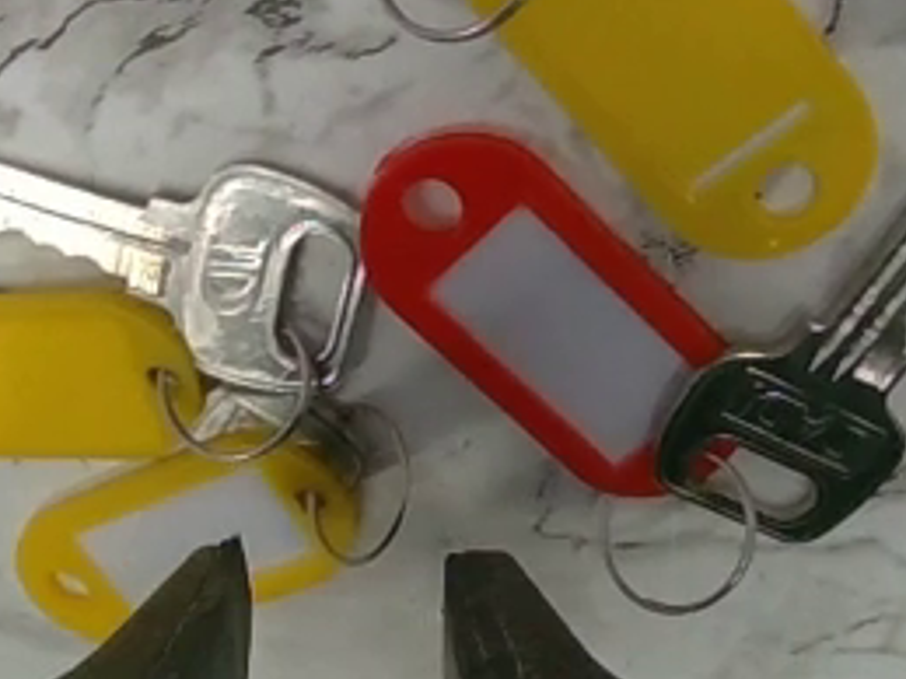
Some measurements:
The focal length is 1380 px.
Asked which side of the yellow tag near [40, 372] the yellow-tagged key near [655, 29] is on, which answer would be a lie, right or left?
Left

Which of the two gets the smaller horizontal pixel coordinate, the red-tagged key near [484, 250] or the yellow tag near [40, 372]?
The yellow tag

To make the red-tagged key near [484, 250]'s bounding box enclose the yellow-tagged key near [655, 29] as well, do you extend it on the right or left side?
Right

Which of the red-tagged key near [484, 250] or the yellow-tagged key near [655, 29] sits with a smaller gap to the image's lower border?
The red-tagged key

